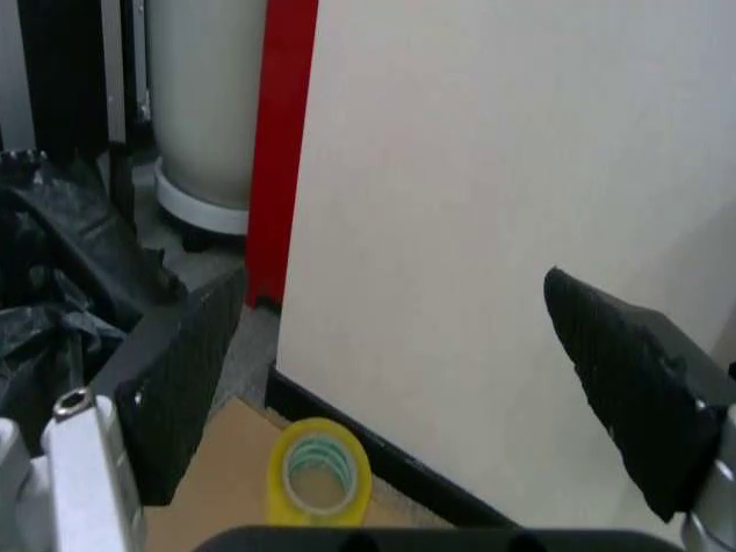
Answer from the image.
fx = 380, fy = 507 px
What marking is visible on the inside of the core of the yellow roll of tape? Green printed bands
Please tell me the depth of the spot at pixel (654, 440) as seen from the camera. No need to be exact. 0.08 m
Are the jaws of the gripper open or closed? The jaws of the gripper are open.
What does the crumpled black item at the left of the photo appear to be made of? It appears to be made of thin, shiny plastic.
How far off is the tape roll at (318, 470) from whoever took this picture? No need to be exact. 0.48 m
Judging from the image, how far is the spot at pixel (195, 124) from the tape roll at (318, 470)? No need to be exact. 0.57 m
